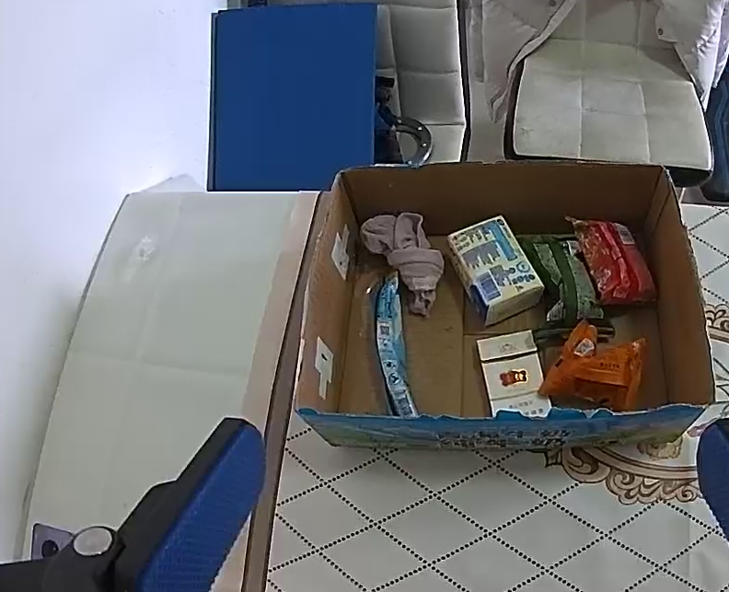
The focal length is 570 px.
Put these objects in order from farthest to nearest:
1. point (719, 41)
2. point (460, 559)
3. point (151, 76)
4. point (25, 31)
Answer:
point (719, 41) → point (151, 76) → point (25, 31) → point (460, 559)

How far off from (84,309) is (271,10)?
23.67 inches

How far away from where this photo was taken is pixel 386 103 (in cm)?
112.3

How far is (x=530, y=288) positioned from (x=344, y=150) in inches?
22.11

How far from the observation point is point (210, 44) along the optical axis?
922mm

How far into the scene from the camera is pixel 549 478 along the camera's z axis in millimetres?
486

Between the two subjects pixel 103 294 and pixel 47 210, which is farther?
pixel 103 294

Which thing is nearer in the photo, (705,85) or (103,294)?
(103,294)

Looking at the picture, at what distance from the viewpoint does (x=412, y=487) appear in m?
0.511

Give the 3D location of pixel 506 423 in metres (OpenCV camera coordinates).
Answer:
(0.104, 0.096, 0.404)

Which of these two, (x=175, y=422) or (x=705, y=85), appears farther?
(x=705, y=85)

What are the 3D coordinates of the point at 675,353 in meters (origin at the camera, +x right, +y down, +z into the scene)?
(0.285, 0.057, 0.463)

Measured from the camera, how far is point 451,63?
3.280 ft

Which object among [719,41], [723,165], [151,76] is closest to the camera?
[151,76]

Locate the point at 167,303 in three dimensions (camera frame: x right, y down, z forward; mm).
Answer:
(-246, 11, 671)

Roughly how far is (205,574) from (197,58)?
96.4cm

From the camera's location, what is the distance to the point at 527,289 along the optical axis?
528mm

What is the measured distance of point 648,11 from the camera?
1.038m

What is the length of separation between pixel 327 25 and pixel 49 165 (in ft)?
1.798

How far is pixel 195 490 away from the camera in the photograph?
0.095 metres

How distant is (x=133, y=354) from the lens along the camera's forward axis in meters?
0.648

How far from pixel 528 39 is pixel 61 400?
1.170 metres

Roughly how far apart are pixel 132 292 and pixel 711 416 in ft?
2.268
